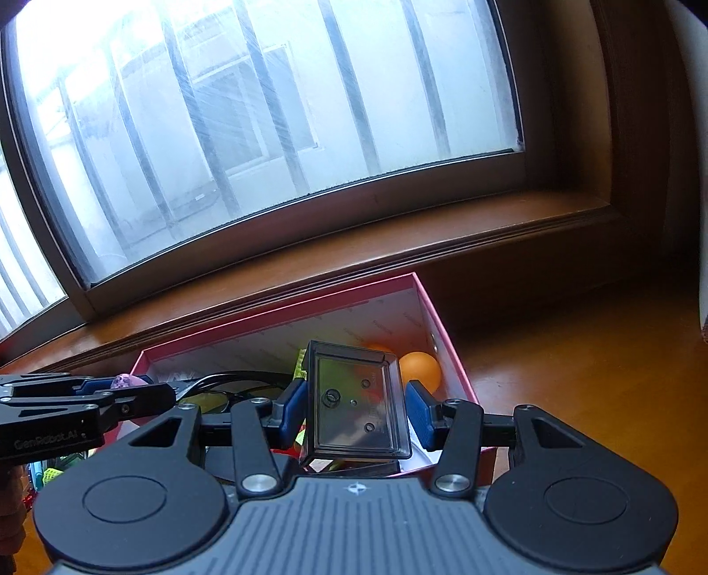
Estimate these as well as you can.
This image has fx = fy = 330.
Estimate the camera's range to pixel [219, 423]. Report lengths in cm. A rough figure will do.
Looks like 8 cm.
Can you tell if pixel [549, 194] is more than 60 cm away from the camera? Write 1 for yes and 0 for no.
0
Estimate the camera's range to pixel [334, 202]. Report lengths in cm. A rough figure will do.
The depth is 36 cm.
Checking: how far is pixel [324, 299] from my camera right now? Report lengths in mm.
Maybe 271 mm.
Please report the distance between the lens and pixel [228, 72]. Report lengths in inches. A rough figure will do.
Depth: 14 in.
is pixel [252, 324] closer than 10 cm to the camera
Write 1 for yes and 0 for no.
0
